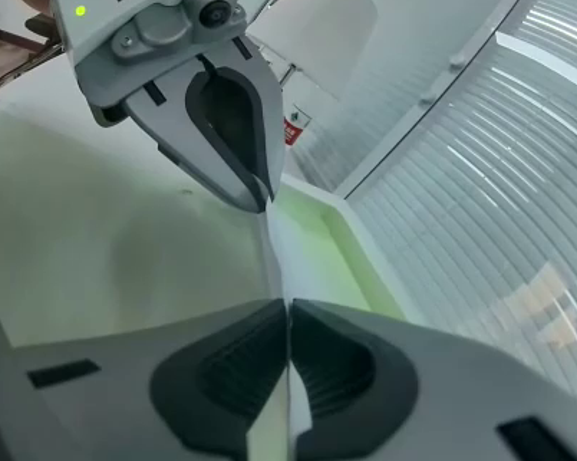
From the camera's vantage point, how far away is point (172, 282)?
0.553 feet

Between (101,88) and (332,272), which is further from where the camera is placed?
(332,272)

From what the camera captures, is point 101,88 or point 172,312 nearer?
point 101,88

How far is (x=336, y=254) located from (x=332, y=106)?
0.425 m

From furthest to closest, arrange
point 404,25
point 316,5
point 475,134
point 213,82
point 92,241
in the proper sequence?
point 404,25 > point 475,134 > point 316,5 > point 92,241 > point 213,82

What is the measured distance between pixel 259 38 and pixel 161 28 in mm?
243

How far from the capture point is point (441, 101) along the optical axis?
30.1 centimetres

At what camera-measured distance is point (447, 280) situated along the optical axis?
0.300 meters

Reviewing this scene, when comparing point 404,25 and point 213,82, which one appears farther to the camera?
point 404,25

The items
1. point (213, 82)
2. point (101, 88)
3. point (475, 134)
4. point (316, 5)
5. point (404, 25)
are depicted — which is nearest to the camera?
point (101, 88)

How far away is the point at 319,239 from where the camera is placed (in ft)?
1.069

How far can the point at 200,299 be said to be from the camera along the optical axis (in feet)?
0.567

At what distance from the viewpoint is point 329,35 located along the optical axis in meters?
0.235

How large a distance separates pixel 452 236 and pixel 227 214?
1.110ft

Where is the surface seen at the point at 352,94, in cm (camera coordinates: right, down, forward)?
(16.6, -34.7, 47.7)

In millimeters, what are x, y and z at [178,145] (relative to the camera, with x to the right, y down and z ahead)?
(-54, -40, 94)

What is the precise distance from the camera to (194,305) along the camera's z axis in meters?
0.167

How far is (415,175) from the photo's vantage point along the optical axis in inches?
13.81

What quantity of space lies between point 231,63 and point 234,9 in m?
0.031

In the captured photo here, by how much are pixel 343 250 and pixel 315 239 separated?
0.152ft

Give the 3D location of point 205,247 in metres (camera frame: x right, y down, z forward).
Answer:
(-0.080, 0.018, 0.205)

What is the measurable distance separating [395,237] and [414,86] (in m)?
0.315

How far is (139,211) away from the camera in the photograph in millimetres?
186
